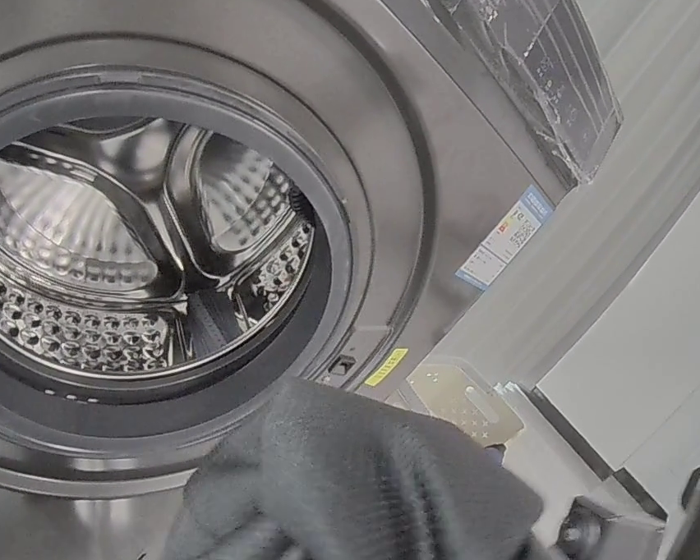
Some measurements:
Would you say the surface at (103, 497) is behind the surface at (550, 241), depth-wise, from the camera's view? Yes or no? No.
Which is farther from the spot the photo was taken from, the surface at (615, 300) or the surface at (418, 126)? The surface at (615, 300).
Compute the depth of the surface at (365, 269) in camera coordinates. Approximately 34.3 centimetres.
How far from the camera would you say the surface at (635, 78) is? Approximately 106.7 centimetres.
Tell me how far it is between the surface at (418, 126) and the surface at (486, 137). Approximately 6.2 centimetres.
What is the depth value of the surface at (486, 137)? Approximately 29.1 centimetres.
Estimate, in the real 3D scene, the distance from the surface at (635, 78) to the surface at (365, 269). Approximately 129.8 centimetres.
